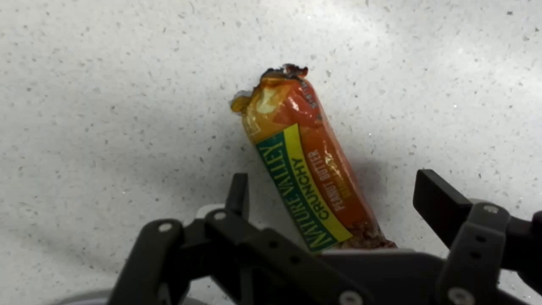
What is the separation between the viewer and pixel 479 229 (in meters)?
0.10

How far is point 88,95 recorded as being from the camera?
0.594 feet

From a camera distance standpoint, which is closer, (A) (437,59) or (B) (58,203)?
(A) (437,59)

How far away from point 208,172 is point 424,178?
0.386ft

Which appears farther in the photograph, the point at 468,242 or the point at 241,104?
the point at 241,104

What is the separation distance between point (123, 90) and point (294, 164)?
0.11 m

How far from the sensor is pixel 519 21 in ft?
0.52

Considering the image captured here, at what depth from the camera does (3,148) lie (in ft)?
0.63

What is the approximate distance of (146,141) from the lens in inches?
7.26

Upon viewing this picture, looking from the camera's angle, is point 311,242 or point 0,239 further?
point 0,239

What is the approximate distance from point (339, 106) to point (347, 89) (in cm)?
1.0

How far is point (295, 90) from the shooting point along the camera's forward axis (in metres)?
0.15

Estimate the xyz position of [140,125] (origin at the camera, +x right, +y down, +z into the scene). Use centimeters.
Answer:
(-7.9, -1.4, 18.3)

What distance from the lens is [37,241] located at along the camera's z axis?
203mm

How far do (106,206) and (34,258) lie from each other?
0.07 m

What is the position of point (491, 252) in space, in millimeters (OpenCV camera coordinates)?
(59, 28, 84)

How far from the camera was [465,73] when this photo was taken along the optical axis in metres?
0.17

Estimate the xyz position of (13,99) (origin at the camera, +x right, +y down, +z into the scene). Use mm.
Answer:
(-156, -30, 185)

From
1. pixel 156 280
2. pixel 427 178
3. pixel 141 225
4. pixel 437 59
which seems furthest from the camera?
pixel 141 225

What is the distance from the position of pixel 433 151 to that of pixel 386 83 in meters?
0.05

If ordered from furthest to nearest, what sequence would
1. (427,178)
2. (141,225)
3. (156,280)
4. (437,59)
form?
(141,225)
(437,59)
(427,178)
(156,280)

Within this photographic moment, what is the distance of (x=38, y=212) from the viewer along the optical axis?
0.650 ft

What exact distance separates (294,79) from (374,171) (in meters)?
0.07
